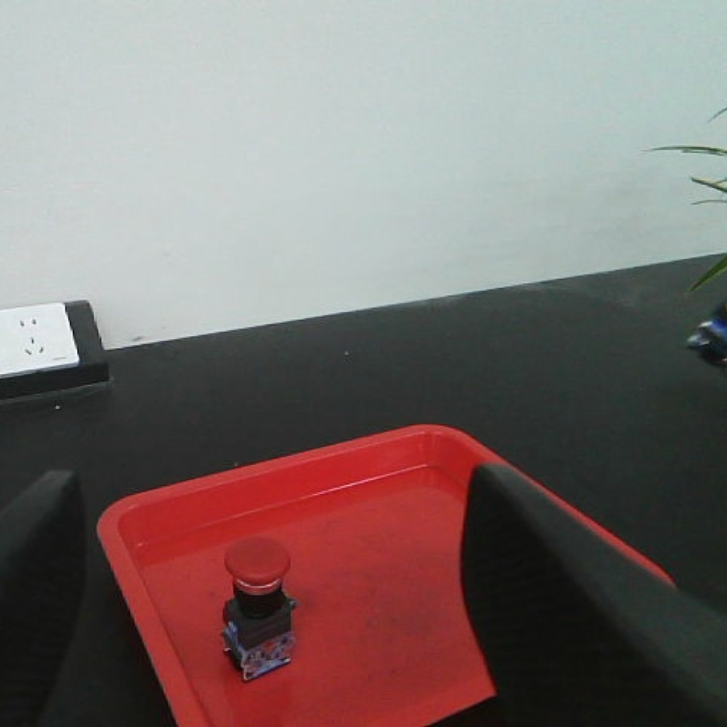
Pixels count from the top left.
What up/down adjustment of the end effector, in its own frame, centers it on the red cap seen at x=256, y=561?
It's 21.1 centimeters down.
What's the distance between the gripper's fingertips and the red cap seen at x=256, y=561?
It's 33.0 centimeters.
